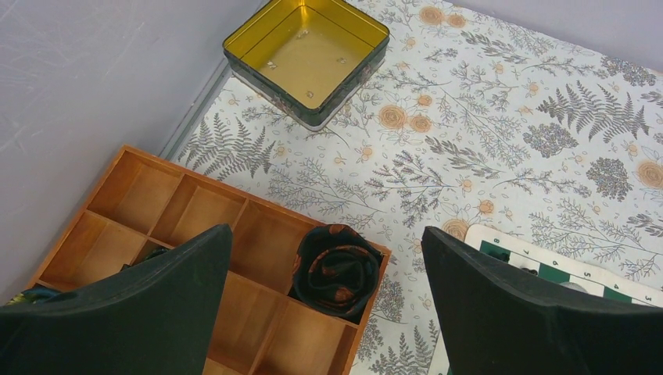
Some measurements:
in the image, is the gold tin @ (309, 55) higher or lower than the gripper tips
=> Higher.
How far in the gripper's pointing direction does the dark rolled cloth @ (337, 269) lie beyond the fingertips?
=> Approximately 0.083 metres.
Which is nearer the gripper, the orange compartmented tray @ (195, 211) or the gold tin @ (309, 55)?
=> The orange compartmented tray.
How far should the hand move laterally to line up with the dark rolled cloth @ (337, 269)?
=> Right 0.007 metres.
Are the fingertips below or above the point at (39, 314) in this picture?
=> Above.
